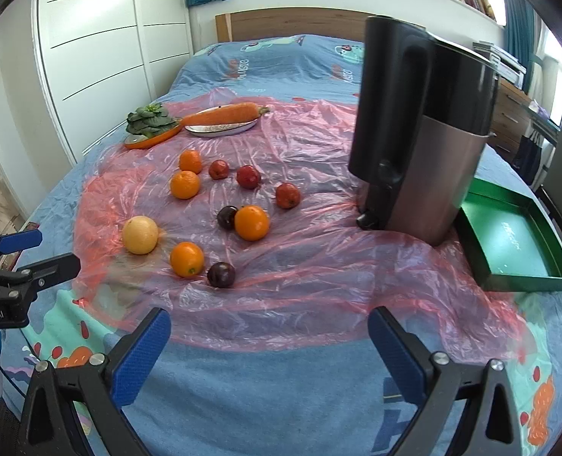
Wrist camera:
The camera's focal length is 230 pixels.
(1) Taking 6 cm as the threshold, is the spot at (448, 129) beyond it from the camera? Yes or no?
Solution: yes
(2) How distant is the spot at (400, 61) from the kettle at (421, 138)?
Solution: approx. 8.2 cm
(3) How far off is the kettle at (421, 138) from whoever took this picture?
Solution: approx. 17.6 cm
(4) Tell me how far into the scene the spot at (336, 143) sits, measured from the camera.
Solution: approx. 38.6 cm
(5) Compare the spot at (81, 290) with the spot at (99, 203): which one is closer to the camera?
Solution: the spot at (81, 290)
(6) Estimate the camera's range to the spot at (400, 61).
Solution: approx. 11.6 cm
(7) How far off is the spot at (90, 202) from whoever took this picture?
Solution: approx. 31.7 cm
